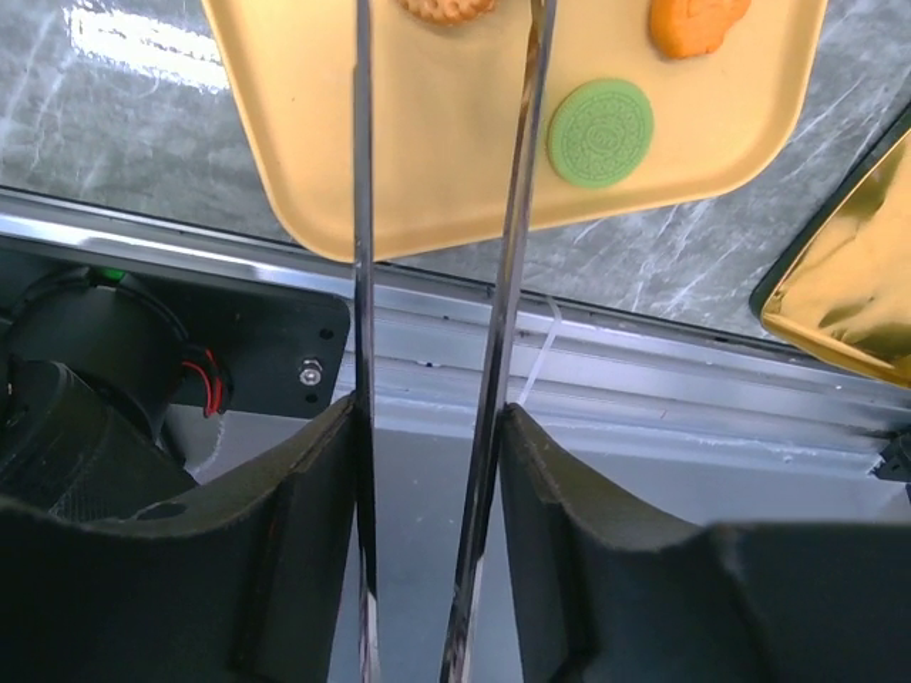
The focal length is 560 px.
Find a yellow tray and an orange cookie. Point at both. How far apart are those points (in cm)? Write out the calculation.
Yellow tray: at (447, 88), depth ≈ 21.2 cm
Orange cookie: at (685, 27), depth ≈ 19.8 cm
Difference in the image plane ≈ 8.7 cm
Depth difference = 21.2 - 19.8 = 1.4 cm
Total distance = √(difference in the image plane² + depth difference²) = √(8.7² + 1.4²) = 8.8 cm
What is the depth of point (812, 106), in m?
0.245
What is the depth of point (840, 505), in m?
0.450
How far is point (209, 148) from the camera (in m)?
0.214
